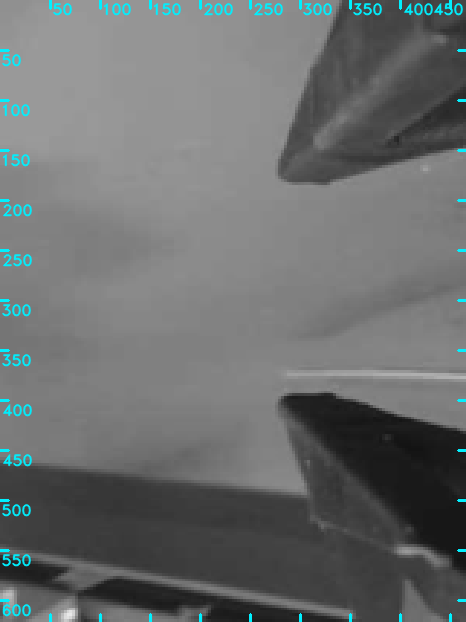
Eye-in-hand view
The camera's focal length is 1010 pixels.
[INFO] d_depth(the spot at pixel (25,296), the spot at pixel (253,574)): 49 mm
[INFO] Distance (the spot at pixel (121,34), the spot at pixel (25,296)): 101 mm
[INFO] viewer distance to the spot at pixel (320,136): 120 mm
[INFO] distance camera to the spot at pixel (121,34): 334 mm
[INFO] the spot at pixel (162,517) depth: 340 mm
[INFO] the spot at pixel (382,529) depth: 94 mm
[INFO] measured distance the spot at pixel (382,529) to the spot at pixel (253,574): 235 mm
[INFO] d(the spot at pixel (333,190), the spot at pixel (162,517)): 126 mm
